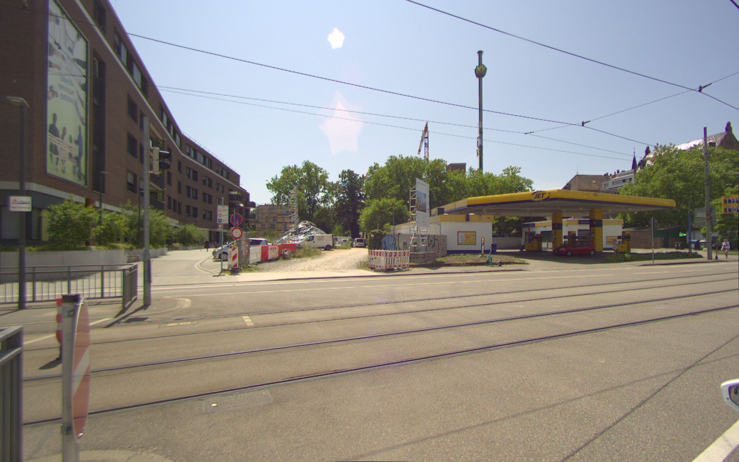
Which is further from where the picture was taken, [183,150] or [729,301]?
[183,150]

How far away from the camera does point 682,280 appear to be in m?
14.1

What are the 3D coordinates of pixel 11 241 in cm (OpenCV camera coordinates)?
(-1551, 32, 1630)

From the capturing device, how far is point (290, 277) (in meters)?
17.1

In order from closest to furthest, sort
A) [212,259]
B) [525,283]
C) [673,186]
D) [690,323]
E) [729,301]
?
[690,323], [729,301], [525,283], [212,259], [673,186]

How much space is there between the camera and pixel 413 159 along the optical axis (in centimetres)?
7739

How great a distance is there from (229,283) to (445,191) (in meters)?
64.5

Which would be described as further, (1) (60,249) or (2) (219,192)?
(2) (219,192)

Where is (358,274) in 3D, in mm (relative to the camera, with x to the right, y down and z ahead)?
(-661, 1849, 17797)

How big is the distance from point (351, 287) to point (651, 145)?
82.1 meters

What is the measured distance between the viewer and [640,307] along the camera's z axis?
851 centimetres

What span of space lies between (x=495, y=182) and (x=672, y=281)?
64.4 metres

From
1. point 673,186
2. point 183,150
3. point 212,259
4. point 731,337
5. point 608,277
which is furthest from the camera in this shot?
point 673,186

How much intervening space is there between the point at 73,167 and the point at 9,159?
16.1ft

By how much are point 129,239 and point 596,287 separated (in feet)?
96.1

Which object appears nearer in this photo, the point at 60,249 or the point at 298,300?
the point at 298,300

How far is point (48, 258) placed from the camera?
16.3 meters

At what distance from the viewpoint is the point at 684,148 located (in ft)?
227

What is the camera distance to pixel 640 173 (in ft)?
238

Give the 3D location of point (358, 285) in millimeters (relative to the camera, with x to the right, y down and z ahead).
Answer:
(-461, 1683, 12901)

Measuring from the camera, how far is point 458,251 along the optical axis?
31440 millimetres

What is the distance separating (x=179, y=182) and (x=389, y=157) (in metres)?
40.4

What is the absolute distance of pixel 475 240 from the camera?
118 feet
